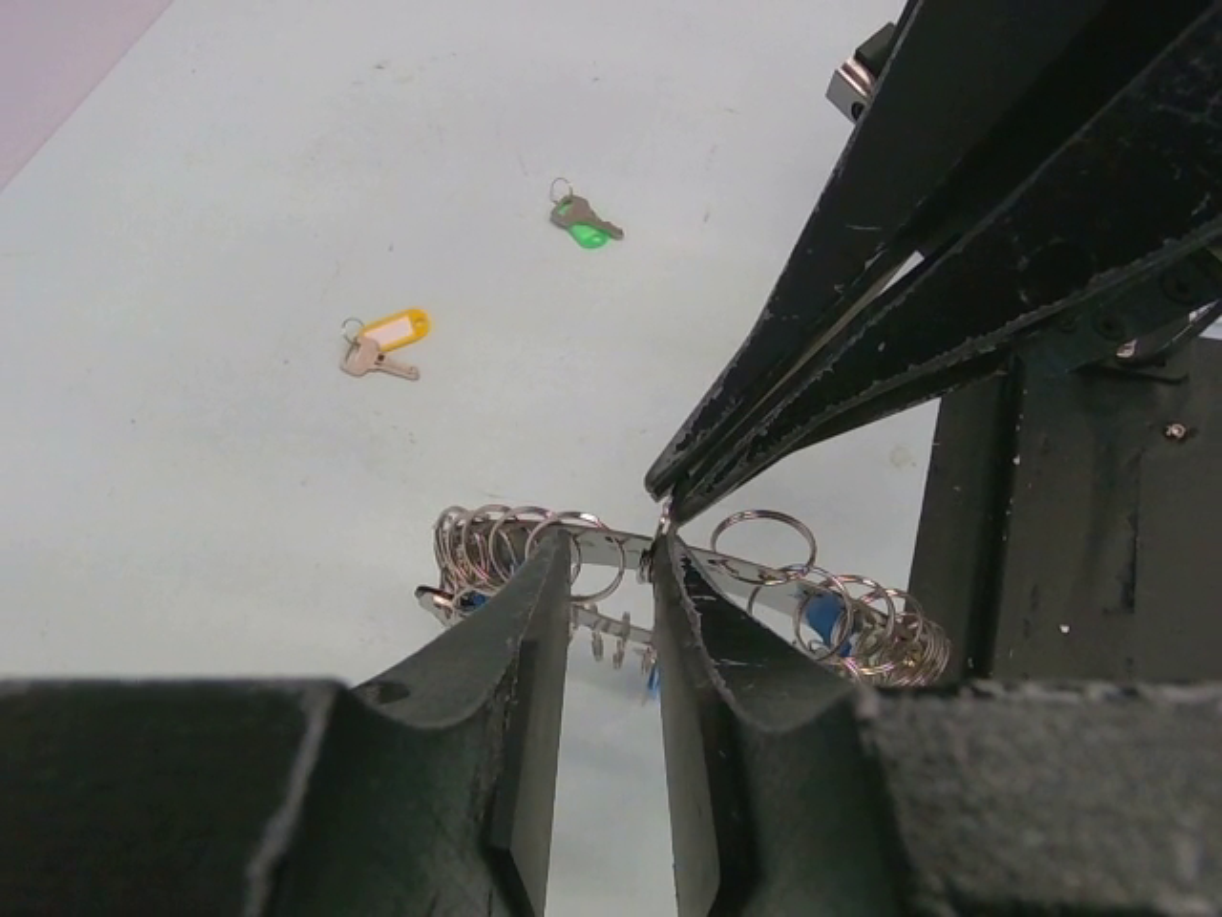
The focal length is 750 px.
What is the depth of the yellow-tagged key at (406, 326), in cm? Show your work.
Real size: about 3.7 cm
Endpoints: (373, 339), (428, 319)
Size in pixels = sqrt((428 - 373)^2 + (339 - 319)^2) = 59 px
Depth = focal length * real size / size in pixels = 750 * 3.7 / 59 = 47.0 cm
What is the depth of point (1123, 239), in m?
0.093
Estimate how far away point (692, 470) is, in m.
0.143
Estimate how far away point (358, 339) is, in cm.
47.3
